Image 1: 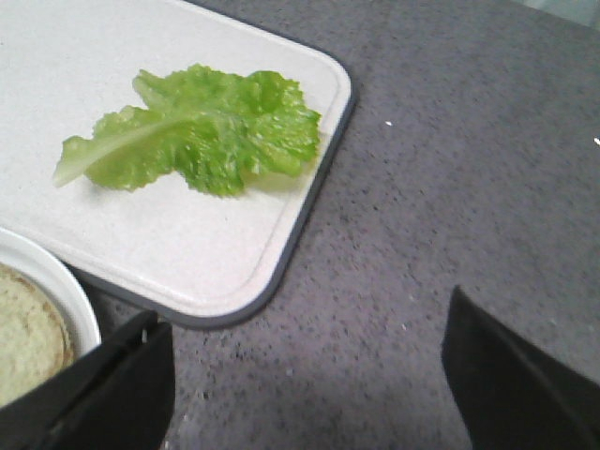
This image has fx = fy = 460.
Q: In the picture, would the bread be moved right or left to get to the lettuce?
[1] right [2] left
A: 1
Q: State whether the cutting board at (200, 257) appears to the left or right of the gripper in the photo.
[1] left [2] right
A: 1
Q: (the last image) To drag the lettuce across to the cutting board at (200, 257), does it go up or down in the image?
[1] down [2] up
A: 1
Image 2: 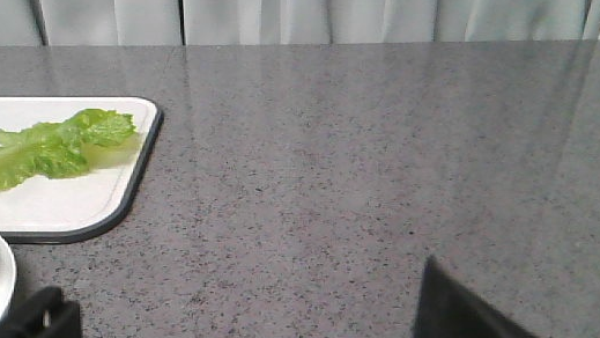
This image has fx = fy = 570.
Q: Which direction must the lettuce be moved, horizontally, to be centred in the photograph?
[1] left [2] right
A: 2
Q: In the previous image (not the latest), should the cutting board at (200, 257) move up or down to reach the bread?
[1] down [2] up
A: 1
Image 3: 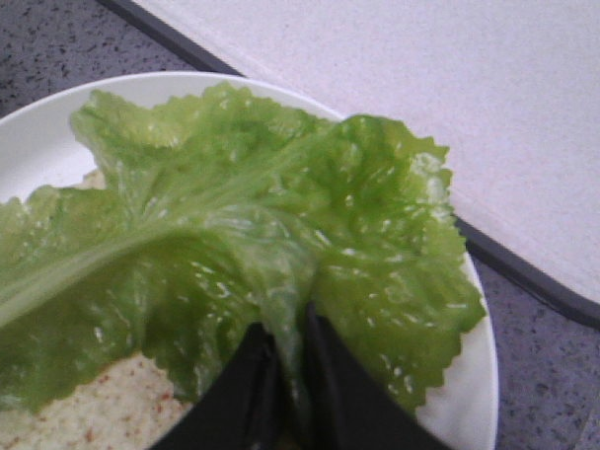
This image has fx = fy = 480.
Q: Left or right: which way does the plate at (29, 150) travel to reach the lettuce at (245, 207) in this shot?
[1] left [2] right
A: 2
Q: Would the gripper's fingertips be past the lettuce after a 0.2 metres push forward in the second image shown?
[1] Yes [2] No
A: 2
